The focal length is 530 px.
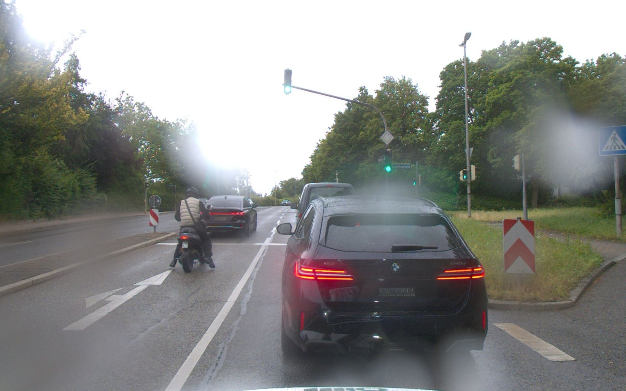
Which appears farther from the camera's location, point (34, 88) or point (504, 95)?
point (504, 95)

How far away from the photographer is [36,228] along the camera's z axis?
24942mm

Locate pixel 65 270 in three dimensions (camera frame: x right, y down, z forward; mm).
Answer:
(-4847, 1431, 10094)

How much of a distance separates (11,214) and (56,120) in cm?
529

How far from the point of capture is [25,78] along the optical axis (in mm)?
25340

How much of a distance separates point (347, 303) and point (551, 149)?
1785 cm

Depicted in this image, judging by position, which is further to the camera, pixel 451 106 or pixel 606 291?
pixel 451 106

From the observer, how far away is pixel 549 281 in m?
7.63

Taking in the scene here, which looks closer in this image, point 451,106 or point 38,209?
point 38,209

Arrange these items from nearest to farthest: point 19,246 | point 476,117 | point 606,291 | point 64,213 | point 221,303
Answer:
point 221,303
point 606,291
point 19,246
point 64,213
point 476,117

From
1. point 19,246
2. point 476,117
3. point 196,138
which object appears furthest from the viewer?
point 196,138

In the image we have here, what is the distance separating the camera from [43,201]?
1180 inches

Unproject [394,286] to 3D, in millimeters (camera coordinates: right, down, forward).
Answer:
(616, 728, 4243)

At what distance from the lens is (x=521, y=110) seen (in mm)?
41292

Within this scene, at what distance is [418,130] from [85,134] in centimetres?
3434

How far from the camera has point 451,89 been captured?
50409 millimetres

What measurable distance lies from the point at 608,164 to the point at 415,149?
128 feet

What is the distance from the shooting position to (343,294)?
4217 mm

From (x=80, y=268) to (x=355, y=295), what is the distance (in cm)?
826

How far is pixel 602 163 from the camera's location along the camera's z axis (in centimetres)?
1801

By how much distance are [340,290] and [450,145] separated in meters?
45.7

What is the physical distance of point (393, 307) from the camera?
13.8ft

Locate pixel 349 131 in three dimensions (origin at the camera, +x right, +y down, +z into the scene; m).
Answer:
(4.17, -7.80, 70.69)
